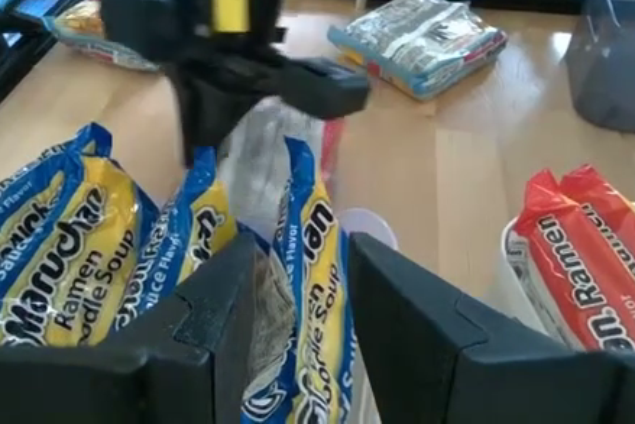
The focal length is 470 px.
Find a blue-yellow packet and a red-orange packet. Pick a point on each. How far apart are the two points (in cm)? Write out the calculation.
Blue-yellow packet: pixel (307, 395), depth ≈ 14.9 cm
Red-orange packet: pixel (593, 306), depth ≈ 16.0 cm
Gap across the image ≈ 10.4 cm
Depth gap = 16.0 - 14.9 = 1.1 cm
Distance = sqrt(gap across the image^2 + depth gap^2) = sqrt(10.4^2 + 1.1^2) = 10.5 cm
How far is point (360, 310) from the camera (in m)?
0.093
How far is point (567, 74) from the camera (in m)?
0.424
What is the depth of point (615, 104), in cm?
36.1
